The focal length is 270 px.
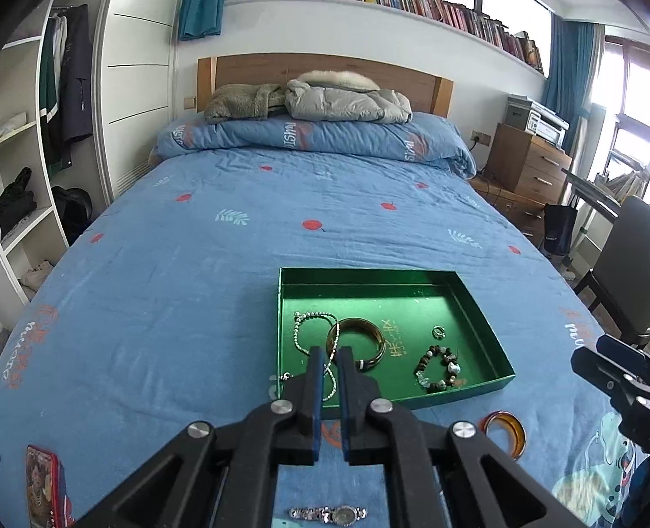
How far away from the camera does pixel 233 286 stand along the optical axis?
0.397 metres

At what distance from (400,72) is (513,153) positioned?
89.0 centimetres

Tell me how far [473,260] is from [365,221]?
26.7 cm

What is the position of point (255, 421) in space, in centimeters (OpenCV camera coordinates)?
(-1.9, 4.3, 6.3)

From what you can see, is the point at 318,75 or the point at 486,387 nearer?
the point at 486,387

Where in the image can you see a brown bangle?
(356, 343)

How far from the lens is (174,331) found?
0.317 meters

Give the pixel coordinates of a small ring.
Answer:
(439, 332)

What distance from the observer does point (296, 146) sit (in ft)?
3.538

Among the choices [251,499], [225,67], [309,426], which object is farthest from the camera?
[225,67]

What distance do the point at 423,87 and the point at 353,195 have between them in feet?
3.909

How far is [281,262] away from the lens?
1.499ft

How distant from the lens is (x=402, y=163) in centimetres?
113.9

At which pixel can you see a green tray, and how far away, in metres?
(483, 320), 0.346 metres

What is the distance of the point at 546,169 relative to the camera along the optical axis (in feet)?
4.123

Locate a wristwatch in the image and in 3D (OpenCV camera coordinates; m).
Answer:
[330,514], at (0.003, 0.229, 0.167)

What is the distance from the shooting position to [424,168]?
1126 millimetres

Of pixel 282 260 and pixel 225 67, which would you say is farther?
pixel 225 67

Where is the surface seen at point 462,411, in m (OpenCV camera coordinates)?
(0.164, 0.174, 0.256)

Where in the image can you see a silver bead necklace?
[309, 324]

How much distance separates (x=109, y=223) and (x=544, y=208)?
2.297 meters

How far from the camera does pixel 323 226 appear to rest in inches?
22.47
